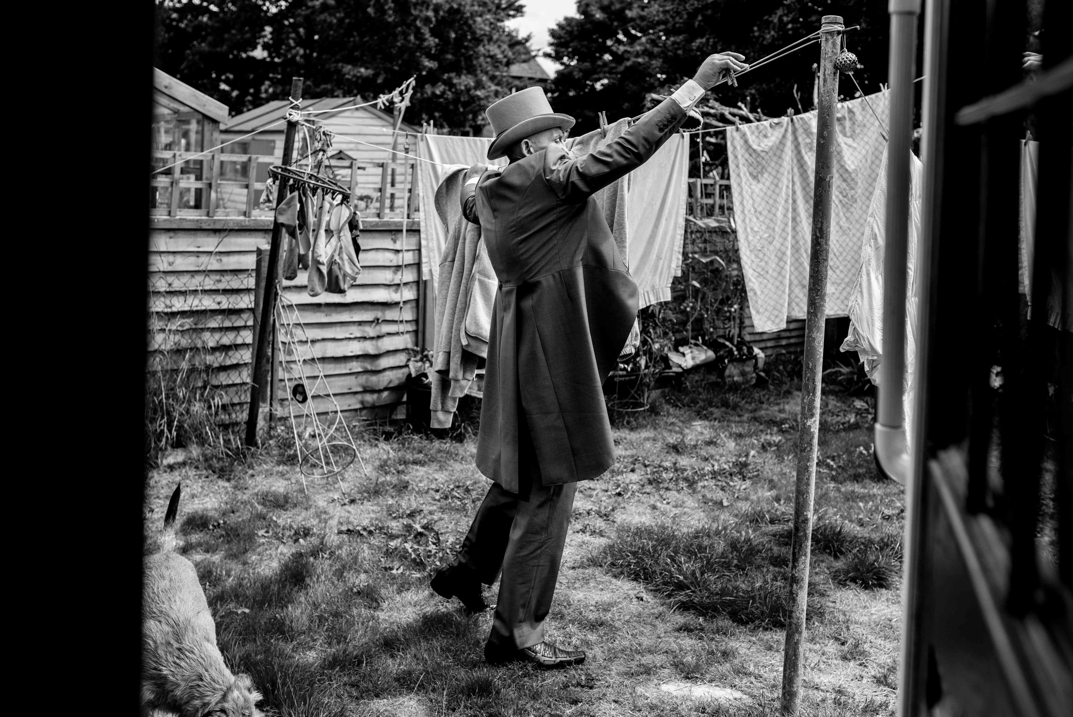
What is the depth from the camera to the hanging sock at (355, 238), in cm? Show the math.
Opposite edges: (352, 210), (358, 263)
Actual size across the line of sight ~ 31.9 cm
Size in the image = sqrt((358 - 352)**2 + (263 - 210)**2) = 53 px
Focal length ~ 950 px
Depth = focal length * actual size / size in the image = 950 * 31.9 / 53 = 571.8 cm
